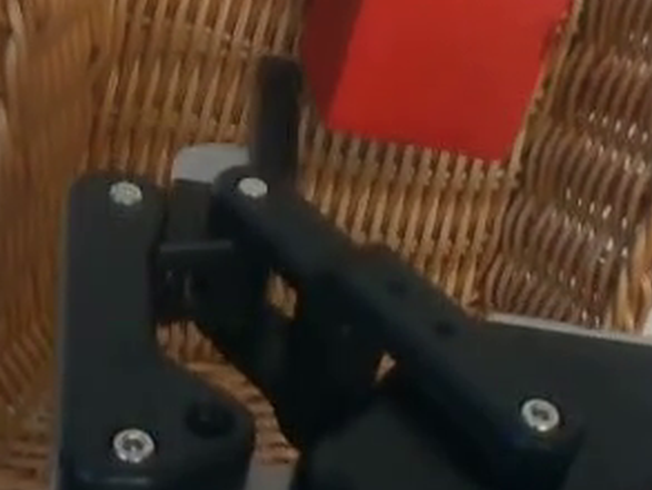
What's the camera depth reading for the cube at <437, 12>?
About 322 millimetres

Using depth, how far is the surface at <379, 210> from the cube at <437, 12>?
About 95 millimetres

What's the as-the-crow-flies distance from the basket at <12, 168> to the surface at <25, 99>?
About 19 millimetres

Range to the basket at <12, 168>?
About 336 millimetres

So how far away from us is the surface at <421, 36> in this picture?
About 325 millimetres

